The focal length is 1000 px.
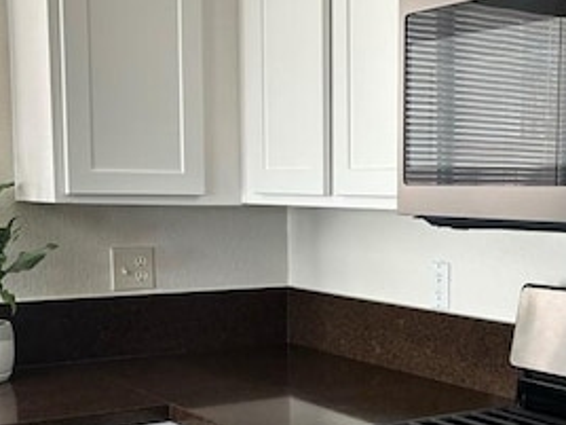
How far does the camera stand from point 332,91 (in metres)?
2.18

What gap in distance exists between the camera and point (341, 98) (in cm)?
214

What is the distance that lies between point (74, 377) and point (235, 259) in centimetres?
61

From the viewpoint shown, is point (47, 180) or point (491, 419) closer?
point (491, 419)

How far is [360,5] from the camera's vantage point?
207 centimetres

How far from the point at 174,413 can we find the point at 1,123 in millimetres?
926

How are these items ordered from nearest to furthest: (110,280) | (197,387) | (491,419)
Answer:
(491,419), (197,387), (110,280)

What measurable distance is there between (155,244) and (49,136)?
501 millimetres

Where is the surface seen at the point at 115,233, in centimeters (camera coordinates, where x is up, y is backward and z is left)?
(-6, -271, 43)

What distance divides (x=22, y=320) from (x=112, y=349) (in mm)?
242

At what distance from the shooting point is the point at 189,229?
2.80 metres

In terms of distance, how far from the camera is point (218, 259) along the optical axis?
9.31 feet

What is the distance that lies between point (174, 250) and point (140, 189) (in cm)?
39

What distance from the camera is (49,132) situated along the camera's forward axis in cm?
235

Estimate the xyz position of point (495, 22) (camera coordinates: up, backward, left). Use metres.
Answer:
(0.30, -1.60, -0.34)

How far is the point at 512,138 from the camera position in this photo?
1.56m

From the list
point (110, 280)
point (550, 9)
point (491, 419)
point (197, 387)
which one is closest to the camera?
point (550, 9)

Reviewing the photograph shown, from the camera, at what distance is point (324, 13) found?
2.18m

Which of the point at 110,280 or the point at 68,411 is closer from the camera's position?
the point at 68,411

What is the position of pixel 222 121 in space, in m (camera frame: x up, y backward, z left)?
(0.22, -2.54, 0.14)

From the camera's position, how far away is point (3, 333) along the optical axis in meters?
2.37

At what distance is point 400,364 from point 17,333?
3.12 feet

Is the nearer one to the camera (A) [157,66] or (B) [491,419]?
(B) [491,419]
